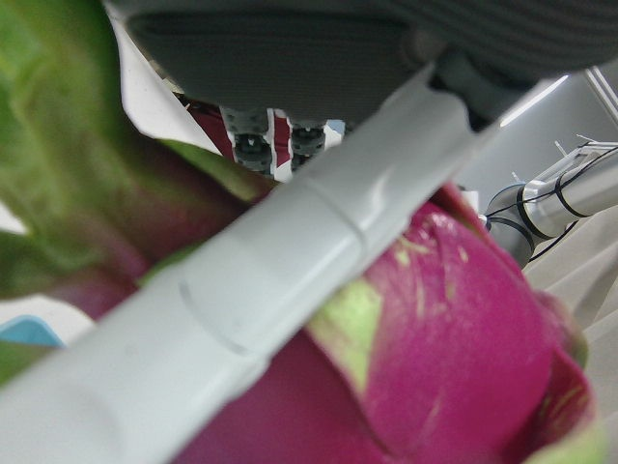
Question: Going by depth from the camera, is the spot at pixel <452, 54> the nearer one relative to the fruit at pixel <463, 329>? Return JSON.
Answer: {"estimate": true}

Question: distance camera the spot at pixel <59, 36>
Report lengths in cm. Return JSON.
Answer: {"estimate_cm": 8.1}

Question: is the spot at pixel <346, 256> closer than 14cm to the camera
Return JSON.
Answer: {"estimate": true}

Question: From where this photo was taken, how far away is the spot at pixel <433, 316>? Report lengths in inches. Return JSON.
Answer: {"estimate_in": 3.6}

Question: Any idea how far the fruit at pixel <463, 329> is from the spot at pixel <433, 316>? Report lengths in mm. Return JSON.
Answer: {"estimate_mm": 8}

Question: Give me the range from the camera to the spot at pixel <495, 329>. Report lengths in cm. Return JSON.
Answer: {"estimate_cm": 9.9}

